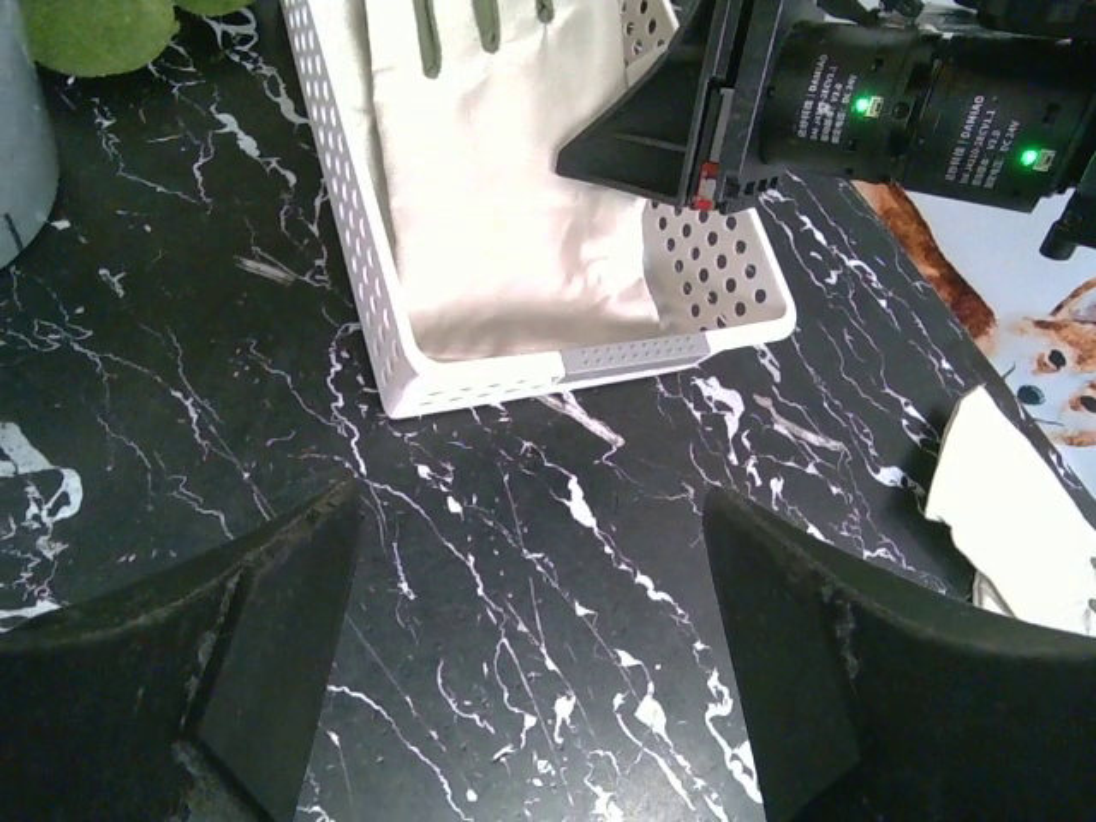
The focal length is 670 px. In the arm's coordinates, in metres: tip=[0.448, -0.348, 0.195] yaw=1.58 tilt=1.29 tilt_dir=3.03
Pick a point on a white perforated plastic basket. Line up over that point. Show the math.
White perforated plastic basket: pixel (716, 286)
Spot straight below the gripper: (373, 598)
Error right in the image ≈ 0.168 m
Error up in the image ≈ 0.179 m
Image right, in the arm's axes = (cos(yaw), sin(yaw)) = (cos(1.58), sin(1.58)) = (-0.009, 1.000)
Image up, in the arm's axes = (-sin(yaw), cos(yaw)) = (-1.000, -0.009)
Move = error right * image right + error up * image up = 0.168 * (-0.009, 1.000) + 0.179 * (-1.000, -0.009) = (-0.181, 0.166) m
New position = tip + move = (0.448, -0.348) + (-0.181, 0.166) = (0.267, -0.182) m
Distance to move = sqrt((-0.181)^2 + 0.166^2) = 0.246 m
Already lined up (within 0.02 m)? 0.246 >= 0.02, so no
